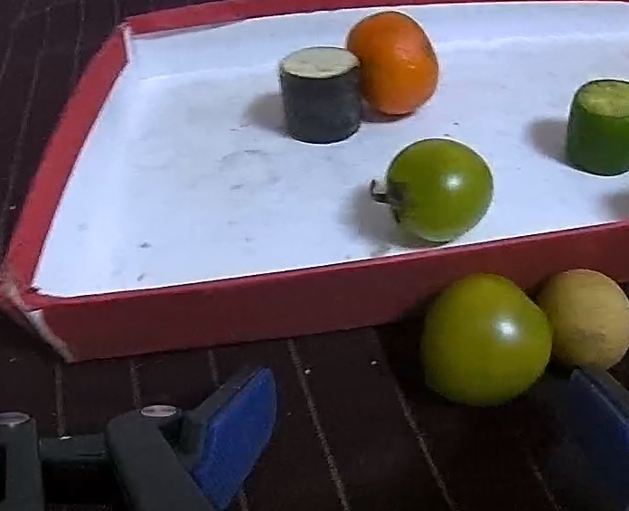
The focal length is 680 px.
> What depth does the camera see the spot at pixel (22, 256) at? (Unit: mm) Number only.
190
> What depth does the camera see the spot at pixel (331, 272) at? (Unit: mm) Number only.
171
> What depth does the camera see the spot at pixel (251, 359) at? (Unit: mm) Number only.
193
